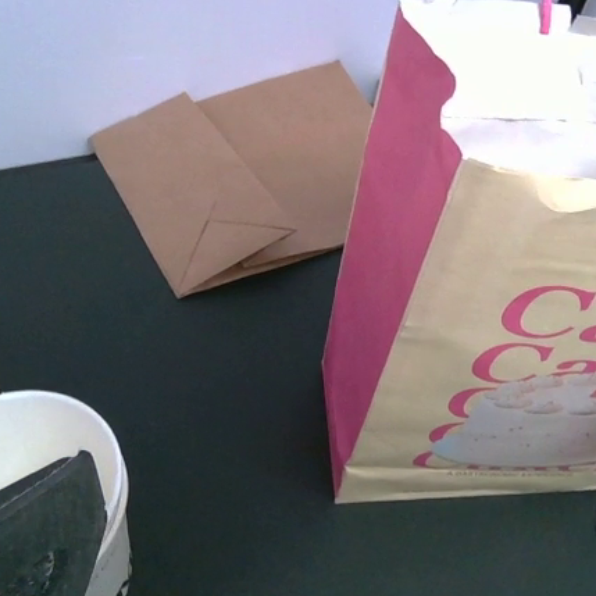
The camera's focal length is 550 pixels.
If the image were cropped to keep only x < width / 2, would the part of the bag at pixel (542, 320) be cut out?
yes
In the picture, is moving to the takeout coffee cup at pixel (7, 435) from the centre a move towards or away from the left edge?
towards
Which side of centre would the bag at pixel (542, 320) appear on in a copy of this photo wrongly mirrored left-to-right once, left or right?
left
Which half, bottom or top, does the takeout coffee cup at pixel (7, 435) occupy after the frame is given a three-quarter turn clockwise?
bottom
